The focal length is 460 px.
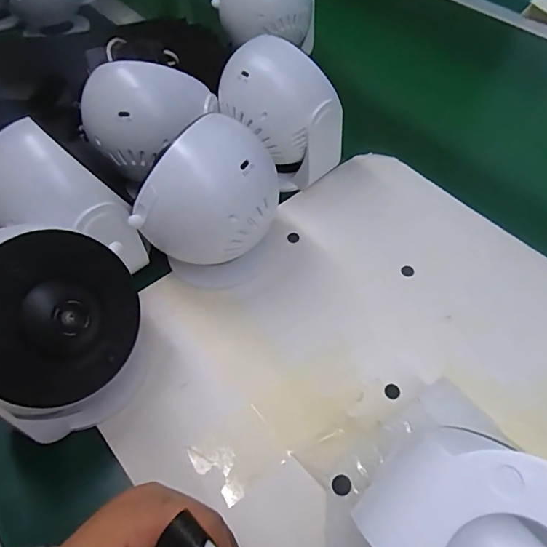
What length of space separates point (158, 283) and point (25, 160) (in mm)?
128

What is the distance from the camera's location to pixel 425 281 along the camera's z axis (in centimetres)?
37.0

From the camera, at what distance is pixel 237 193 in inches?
11.97

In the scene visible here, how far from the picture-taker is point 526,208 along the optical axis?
1.054m

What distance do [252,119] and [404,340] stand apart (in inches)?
8.35

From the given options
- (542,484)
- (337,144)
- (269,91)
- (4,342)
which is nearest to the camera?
(542,484)

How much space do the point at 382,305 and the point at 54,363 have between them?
23.0cm

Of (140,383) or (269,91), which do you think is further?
(269,91)

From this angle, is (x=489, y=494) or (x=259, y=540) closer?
(x=489, y=494)

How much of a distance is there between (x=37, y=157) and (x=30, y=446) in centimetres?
18.6

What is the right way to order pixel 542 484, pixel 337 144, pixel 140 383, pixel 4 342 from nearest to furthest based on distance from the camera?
pixel 542 484, pixel 4 342, pixel 140 383, pixel 337 144

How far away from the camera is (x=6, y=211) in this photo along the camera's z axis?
1.027ft

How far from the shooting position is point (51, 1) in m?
0.606

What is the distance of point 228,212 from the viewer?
0.994ft

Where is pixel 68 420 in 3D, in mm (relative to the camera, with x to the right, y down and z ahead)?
(-130, 93, 305)

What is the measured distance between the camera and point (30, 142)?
12.28 inches

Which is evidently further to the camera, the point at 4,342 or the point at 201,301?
the point at 201,301

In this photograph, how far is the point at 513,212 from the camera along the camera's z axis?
1.077 meters

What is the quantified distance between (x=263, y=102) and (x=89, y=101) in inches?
5.41

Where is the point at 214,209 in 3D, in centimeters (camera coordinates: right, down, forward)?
(-3.7, -4.2, 30.4)

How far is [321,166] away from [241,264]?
12.5 cm

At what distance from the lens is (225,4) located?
51.2 cm

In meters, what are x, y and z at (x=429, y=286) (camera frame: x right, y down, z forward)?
(0.127, 0.010, 0.366)
